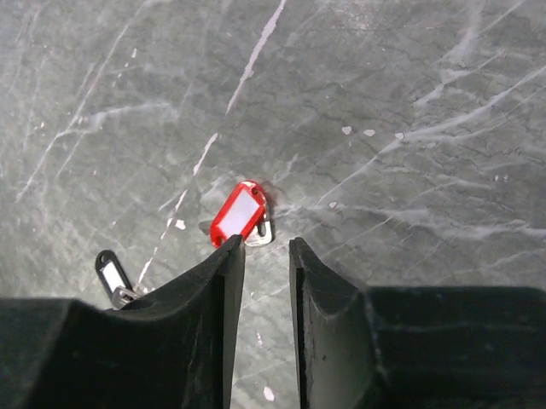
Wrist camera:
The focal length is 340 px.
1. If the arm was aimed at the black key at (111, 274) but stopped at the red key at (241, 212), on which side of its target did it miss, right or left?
Right
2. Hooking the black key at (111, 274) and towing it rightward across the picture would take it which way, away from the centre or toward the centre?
Toward the centre
